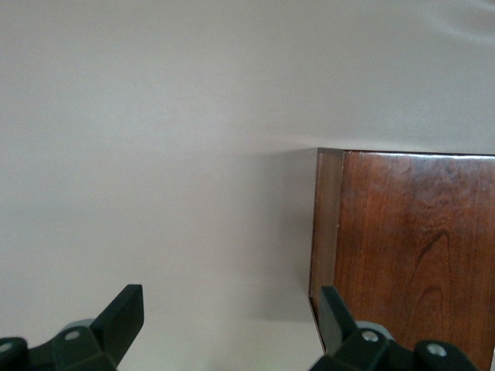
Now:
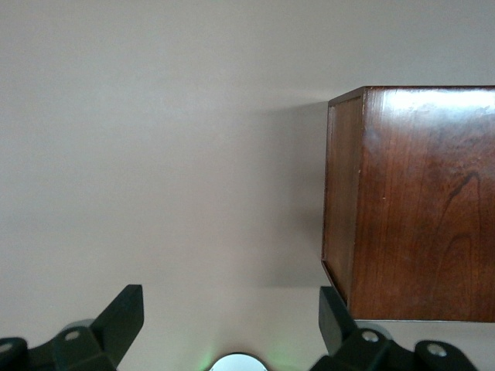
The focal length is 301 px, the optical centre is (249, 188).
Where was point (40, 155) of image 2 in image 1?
[47, 186]
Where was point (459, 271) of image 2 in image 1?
[430, 321]
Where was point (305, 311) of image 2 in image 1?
[291, 343]
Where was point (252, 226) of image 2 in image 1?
[243, 261]
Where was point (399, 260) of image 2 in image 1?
[374, 308]
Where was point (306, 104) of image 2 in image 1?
[297, 149]
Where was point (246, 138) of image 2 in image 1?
[240, 179]
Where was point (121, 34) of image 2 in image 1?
[128, 79]
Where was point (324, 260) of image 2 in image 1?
[310, 296]
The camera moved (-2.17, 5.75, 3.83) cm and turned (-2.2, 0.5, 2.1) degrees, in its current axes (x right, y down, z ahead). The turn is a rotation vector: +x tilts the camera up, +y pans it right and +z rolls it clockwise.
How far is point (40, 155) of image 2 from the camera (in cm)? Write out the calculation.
Same point in image 1: (47, 186)
Lens distortion: small
With the camera's turn undone = (47, 186) rotated by (2.2, -0.5, -2.1) degrees = (43, 182)
Shift in y = 182 - 155 = 27 px
Pixels from centre = 182 - 188 = -6 px
Depth = (focal length * move down - pixels from centre * move ahead) / shift = (301 * 5.75 - (-6) * 3.83) / 27 = (1730.75 - (-22.98)) / 27 = 1753.73 / 27 = 65.0 cm
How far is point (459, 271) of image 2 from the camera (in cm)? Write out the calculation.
Same point in image 1: (430, 321)
Lens distortion: small
With the camera's turn undone = (430, 321) rotated by (2.2, -0.5, -2.1) degrees = (428, 300)
Shift in x = 428 - 459 = -31 px
Pixels from centre = 428 - 249 = 179 px
Depth = (focal length * move right - pixels from centre * move ahead) / shift = (301 * (-2.17) - 179 * 3.83) / (-31) = (-653.17 - 685.57) / (-31) = -1338.74 / (-31) = 43.2 cm
